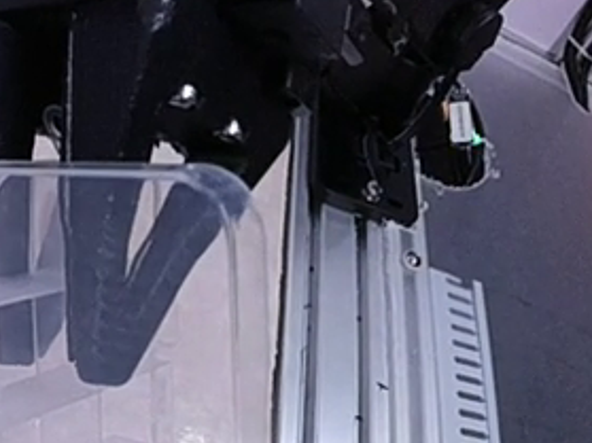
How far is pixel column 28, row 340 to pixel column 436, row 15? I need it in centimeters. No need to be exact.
About 32 cm, straight-line.
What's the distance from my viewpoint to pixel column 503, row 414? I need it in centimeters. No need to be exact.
39 cm from the camera.
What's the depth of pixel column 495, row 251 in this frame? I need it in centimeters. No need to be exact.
It's roughly 47 cm from the lens.
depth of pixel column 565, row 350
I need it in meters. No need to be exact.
I'd estimate 0.45 m.
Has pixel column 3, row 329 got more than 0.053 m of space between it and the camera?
Yes
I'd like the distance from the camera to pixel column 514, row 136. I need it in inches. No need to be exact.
The depth is 23 in.
